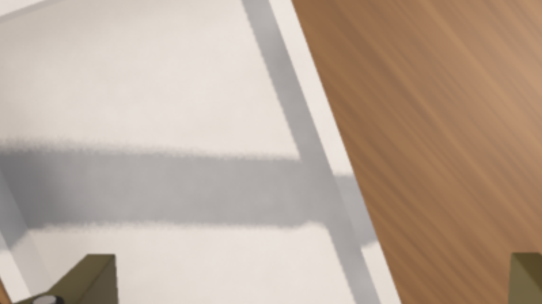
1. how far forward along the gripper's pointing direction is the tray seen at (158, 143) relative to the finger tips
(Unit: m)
The tray seen at (158, 143): 0.060 meters.
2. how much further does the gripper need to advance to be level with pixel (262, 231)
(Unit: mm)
I'd say 61 millimeters.
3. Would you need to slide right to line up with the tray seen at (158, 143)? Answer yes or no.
no
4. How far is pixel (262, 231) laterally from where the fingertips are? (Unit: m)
About 0.019 meters left.
